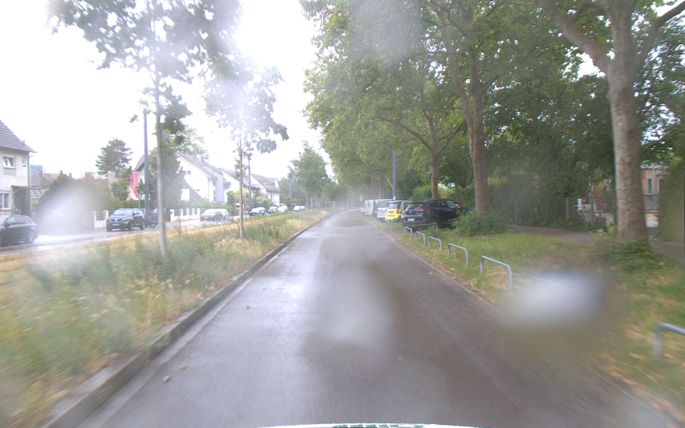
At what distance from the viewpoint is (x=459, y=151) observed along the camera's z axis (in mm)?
42207

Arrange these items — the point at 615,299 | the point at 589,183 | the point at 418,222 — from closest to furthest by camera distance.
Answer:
the point at 615,299, the point at 589,183, the point at 418,222

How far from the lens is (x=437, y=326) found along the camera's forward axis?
6.97m

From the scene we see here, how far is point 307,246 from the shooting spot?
1972 centimetres

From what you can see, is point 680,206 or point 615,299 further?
point 680,206

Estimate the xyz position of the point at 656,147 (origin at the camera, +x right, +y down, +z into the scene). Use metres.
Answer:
(10.67, -2.10, 19.94)

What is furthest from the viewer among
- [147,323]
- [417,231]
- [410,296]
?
[417,231]

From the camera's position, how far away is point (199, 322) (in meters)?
7.62

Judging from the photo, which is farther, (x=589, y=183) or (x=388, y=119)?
(x=388, y=119)

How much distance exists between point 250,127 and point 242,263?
6483 mm

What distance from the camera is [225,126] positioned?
1660 cm

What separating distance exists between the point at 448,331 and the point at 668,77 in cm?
1633

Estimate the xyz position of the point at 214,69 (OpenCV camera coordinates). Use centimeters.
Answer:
(-382, -387, 1654)

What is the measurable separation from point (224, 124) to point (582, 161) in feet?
55.3

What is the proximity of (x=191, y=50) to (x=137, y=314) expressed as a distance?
440cm

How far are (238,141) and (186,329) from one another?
11424 mm

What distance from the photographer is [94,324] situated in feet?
19.4

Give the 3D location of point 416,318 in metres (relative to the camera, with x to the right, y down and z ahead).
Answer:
(0.88, 1.34, 7.49)

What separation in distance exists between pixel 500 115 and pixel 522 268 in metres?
22.5

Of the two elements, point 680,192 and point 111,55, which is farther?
point 680,192

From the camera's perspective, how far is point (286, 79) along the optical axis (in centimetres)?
1781

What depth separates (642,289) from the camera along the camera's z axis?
8592 mm

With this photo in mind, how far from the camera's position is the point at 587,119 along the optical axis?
63.6ft
